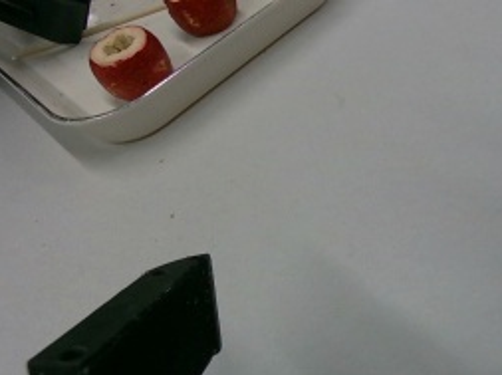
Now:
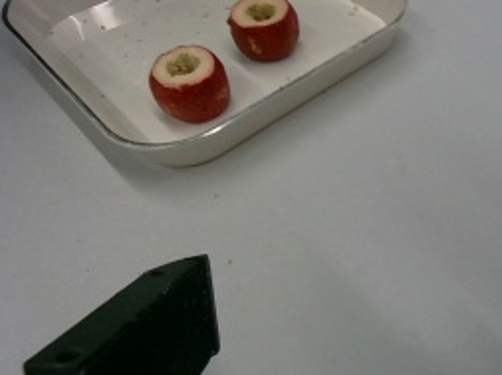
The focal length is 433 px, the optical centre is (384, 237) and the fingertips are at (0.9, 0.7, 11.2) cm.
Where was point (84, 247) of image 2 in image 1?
[42, 226]
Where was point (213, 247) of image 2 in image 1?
[167, 213]
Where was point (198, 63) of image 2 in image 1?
[132, 39]
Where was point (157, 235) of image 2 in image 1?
[108, 206]
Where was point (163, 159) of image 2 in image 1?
[107, 134]
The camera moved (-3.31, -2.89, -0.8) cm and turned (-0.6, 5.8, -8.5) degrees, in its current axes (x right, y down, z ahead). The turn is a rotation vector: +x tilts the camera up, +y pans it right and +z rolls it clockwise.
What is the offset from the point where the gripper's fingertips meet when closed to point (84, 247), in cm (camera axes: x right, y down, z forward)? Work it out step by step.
In image 1: (42, 226)
Lens distortion: small
With the camera's turn undone = (42, 226) rotated by (0.6, -5.8, 8.5) degrees = (-29, 162)
Shift in x = -29 - 84 = -113 px
Pixels from centre = -29 - 384 = -413 px
Depth = (focal length * move right - pixels from centre * move ahead) / shift = (433 * (-3.31) - (-413) * (-0.8)) / (-113) = (-1433.23 - 330.4) / (-113) = -1763.63 / (-113) = 15.6 cm
Right of the camera = (x - centre x) * depth / focal length = (84 - 384) * 15.6 / 433 = -10.8 cm
Down from the camera = (y - centre y) * depth / focal length = (247 - 237) * 15.6 / 433 = 0.4 cm
Offset = (right, down, depth) - fingertips = (-10.8, 0.4, 15.6) - (0.9, 0.7, 11.2) = (-11.7, -0.3, 4.4) cm
Is that point where the fingertips would close? no
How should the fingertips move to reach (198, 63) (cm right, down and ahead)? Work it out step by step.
In image 1: (132, 39)
Lens distortion: small
With the camera's turn undone = (132, 39) rotated by (0.6, -5.8, 8.5) degrees = (104, -20)
Shift in x = 104 - 198 = -94 px
Pixels from centre = 104 - 384 = -280 px
Depth = (focal length * move right - pixels from centre * move ahead) / shift = (433 * (-3.31) - (-280) * (-0.8)) / (-94) = (-1433.23 - 224) / (-94) = -1657.23 / (-94) = 17.6 cm
Right of the camera = (x - centre x) * depth / focal length = (198 - 384) * 17.6 / 433 = -7.6 cm
Down from the camera = (y - centre y) * depth / focal length = (63 - 237) * 17.6 / 433 = -7.1 cm
Offset = (right, down, depth) - fingertips = (-7.6, -7.1, 17.6) - (0.9, 0.7, 11.2) = (-8.5, -7.8, 6.4) cm
Is that point where the fingertips would close? no
